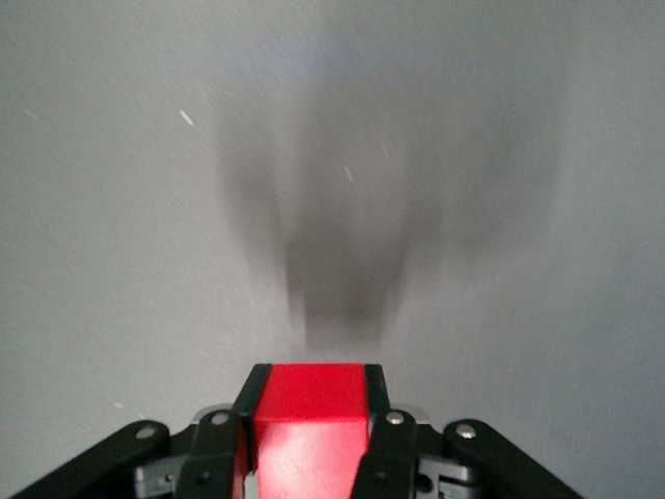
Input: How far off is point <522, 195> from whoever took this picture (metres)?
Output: 0.175 metres.
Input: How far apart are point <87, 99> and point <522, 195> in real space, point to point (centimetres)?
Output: 18.7 centimetres.
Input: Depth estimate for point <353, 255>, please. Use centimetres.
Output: 18.1 centimetres.
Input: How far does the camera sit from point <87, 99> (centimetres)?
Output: 16.2 centimetres.
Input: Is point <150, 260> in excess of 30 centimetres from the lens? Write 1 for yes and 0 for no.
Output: 0
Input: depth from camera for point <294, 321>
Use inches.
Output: 7.4 inches.
